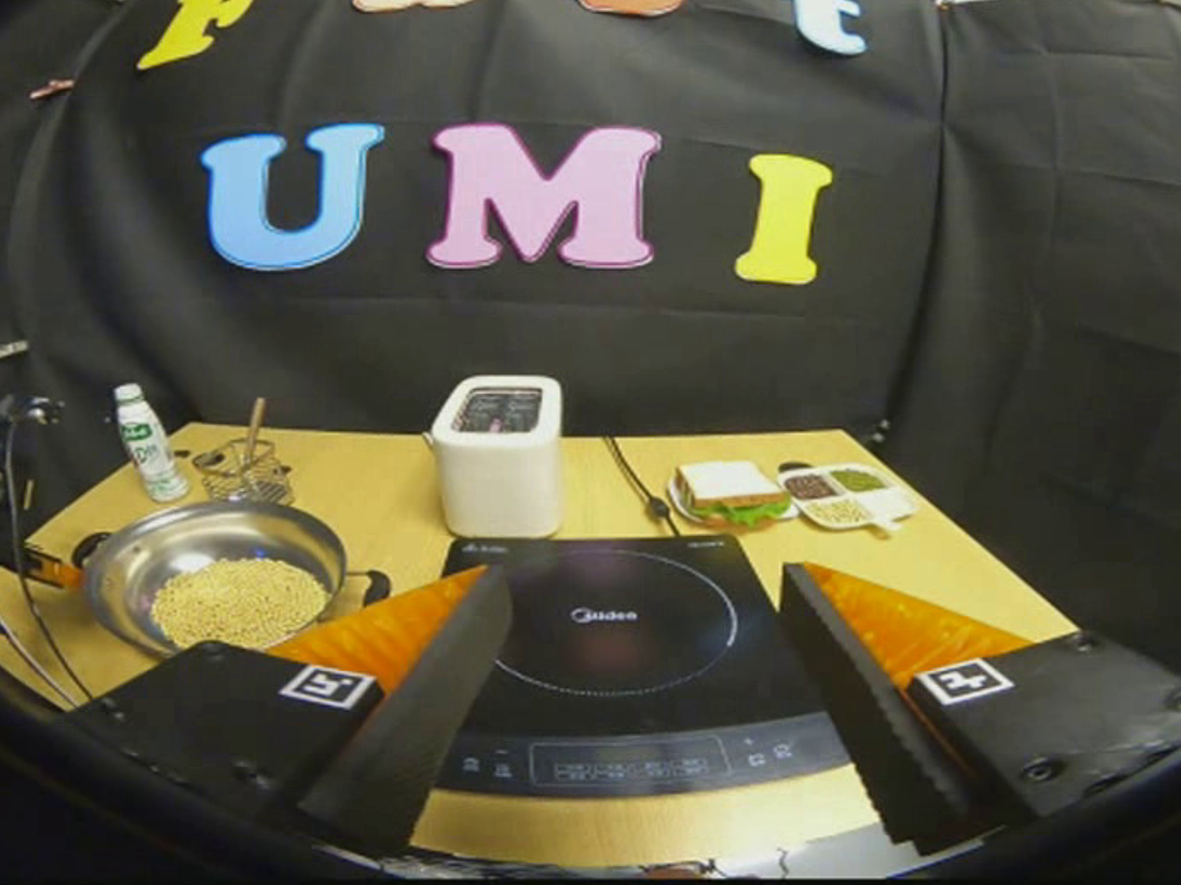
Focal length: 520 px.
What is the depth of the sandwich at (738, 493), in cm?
58.1
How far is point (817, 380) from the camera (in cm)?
97.0
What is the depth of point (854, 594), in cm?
11.9
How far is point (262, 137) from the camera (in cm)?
57.6
